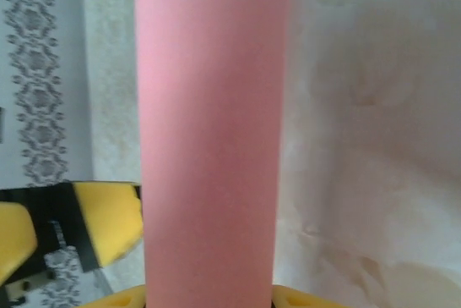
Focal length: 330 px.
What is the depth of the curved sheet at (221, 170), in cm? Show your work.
Real size ≈ 2.3 cm
Opposite edges: (142, 170), (278, 170)
Size in the image = 278 - 142 = 136 px
Distance from the camera = focal length * real size / size in the image = 330 * 2.3 / 136 = 5.6 cm
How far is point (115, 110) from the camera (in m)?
0.426
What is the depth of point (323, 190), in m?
0.158
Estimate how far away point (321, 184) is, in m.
0.159
